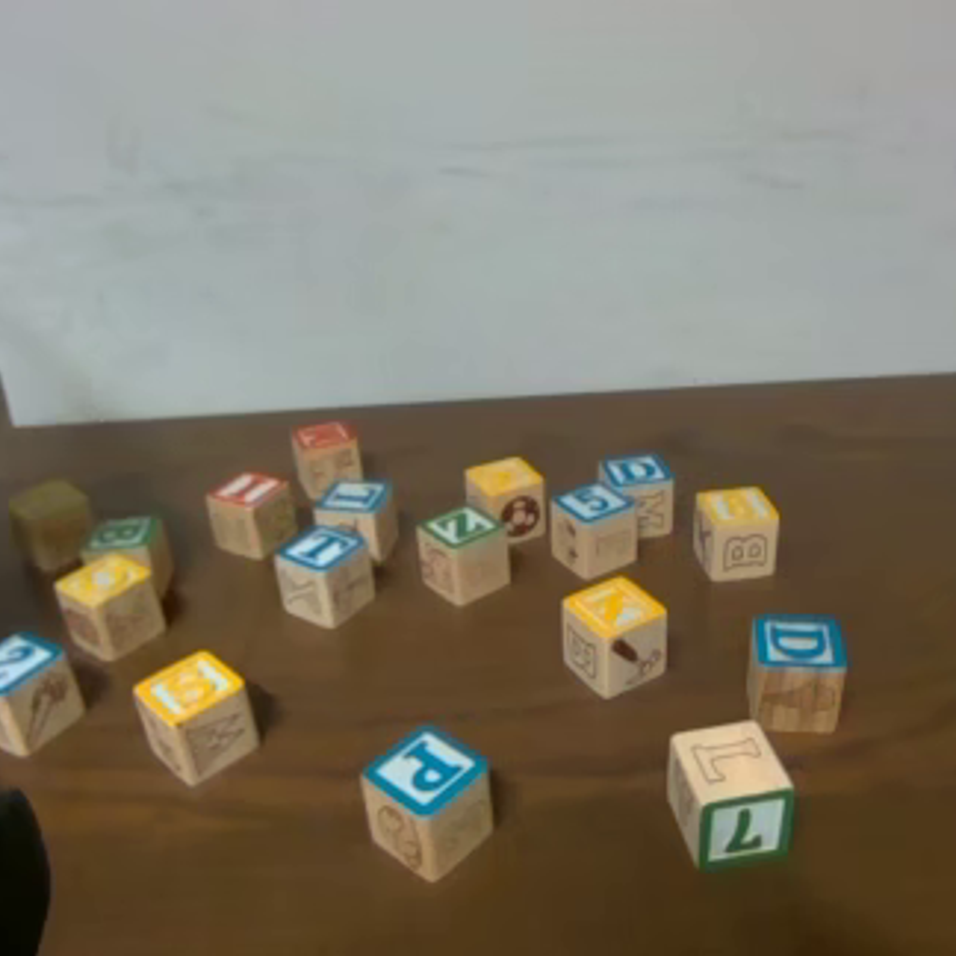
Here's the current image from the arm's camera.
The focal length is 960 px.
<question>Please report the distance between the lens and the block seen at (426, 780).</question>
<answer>Roughly 295 millimetres.</answer>
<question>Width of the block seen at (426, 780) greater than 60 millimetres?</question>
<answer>No.</answer>
